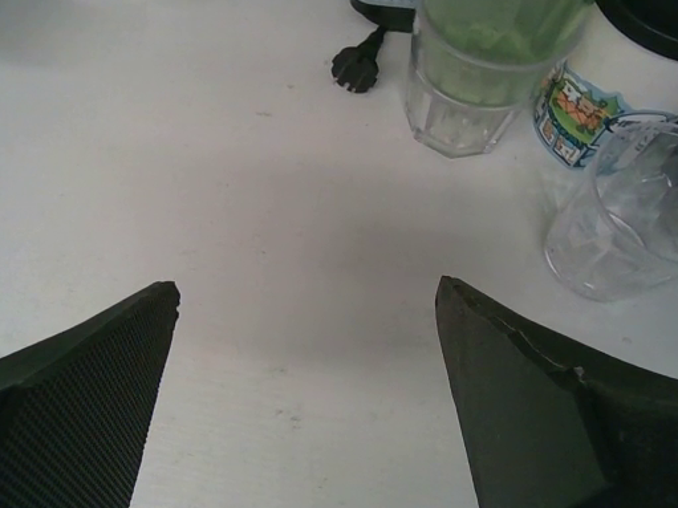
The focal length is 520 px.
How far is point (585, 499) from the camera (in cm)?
7.0
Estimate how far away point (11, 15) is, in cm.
37.9
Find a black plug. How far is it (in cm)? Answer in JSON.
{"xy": [353, 66], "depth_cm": 32.6}
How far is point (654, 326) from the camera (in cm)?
27.5
